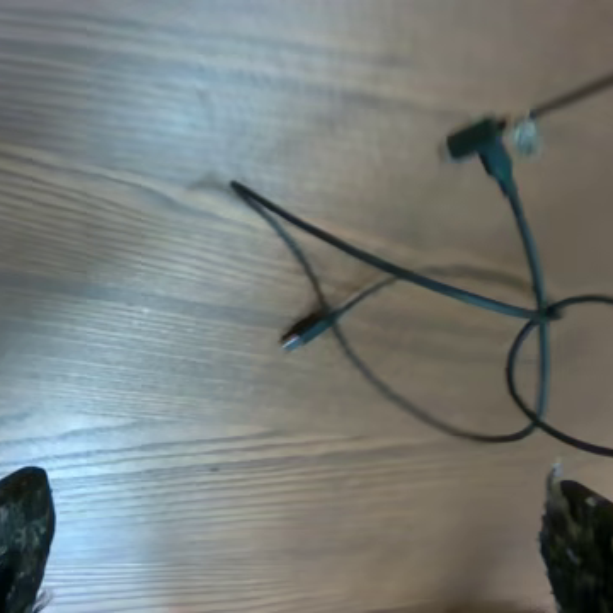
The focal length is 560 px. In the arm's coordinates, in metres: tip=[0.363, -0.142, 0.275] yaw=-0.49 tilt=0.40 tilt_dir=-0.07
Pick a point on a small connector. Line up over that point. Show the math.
Small connector: at (314, 324)
Going straight down, the gripper lands at: (141, 236)
Gap right in the picture: about 0.119 m
Gap up in the picture: about -0.072 m
Picture right, in the arm's axes = (cos(yaw), sin(yaw)) = (cos(-0.49), sin(-0.49)) = (0.882, -0.471)
Picture up, in the arm's axes = (-sin(yaw), cos(yaw)) = (0.471, 0.882)
Move = gap right * picture right + gap up * picture up = 0.119 * (0.882, -0.471) + (-0.072) * (0.471, 0.882) = (0.071, -0.120) m
Goal = tip + move = (0.363, -0.142) + (0.071, -0.120) = (0.434, -0.262) m
Length of the move = sqrt(0.071^2 + (-0.120)^2) = 0.139 m
Lined up before the move (within 0.02 m)? 0.139 >= 0.02, so no
